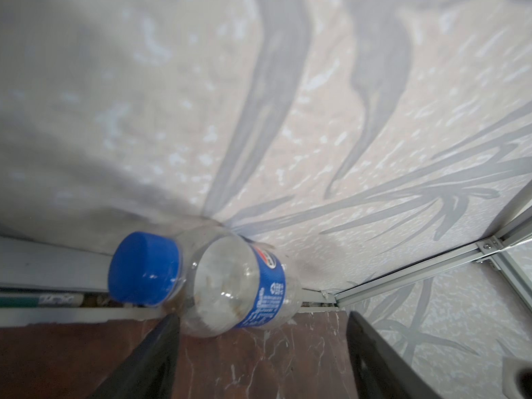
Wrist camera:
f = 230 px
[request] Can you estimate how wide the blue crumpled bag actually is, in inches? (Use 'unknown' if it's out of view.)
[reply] unknown
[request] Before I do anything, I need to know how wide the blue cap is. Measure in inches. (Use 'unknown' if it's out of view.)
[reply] 1.2
